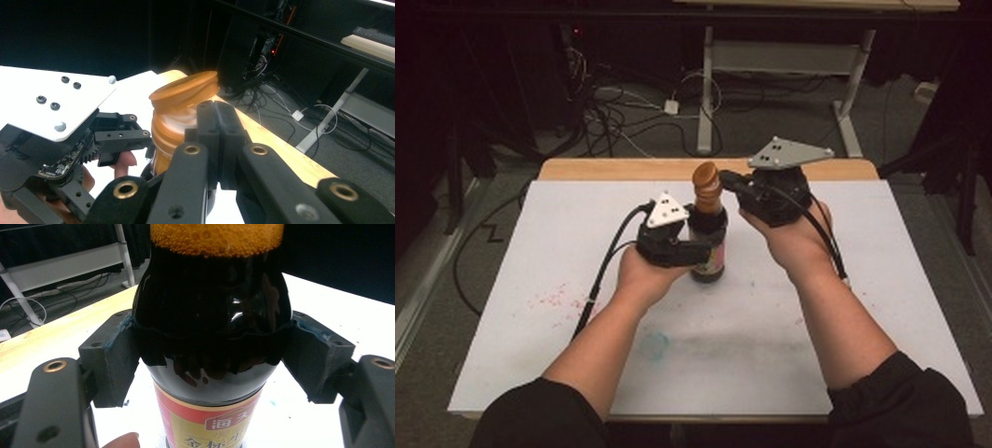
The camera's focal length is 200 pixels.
farther item, the orange cap at 186,92 vs the point at 126,12 = point at 126,12
front-most of the point at 119,215, the point at 386,148 = point at 119,215
farthest of the point at 38,113 and the point at 333,78 = point at 333,78
depth at the point at 371,106 (metres) = 1.295
lens-to-point at 340,51 distance (metres) = 0.827
